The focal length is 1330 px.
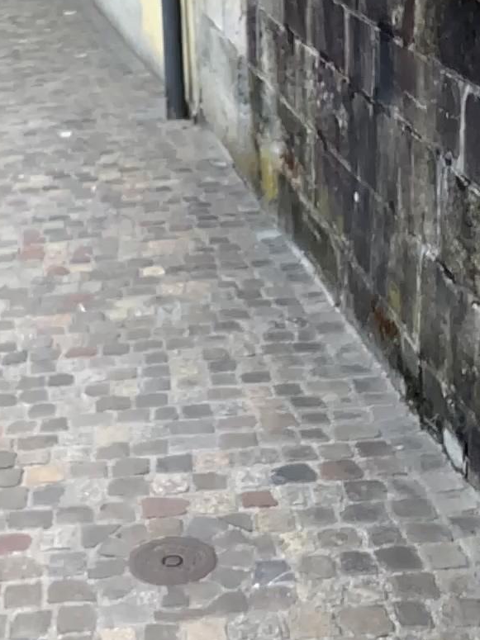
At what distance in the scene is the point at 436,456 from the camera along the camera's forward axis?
3341mm

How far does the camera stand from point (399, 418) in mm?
3548

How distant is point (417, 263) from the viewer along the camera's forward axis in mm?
3432

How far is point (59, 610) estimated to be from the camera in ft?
9.02

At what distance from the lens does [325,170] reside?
434 centimetres

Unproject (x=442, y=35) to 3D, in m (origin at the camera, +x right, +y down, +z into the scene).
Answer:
(0.47, -0.66, 3.05)

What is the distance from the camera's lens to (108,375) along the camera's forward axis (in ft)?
12.8

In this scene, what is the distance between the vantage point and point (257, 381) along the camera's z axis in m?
3.84

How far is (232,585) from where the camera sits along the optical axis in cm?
281

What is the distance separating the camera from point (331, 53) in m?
4.05

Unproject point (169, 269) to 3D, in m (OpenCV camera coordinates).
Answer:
(-0.25, -0.18, 4.78)
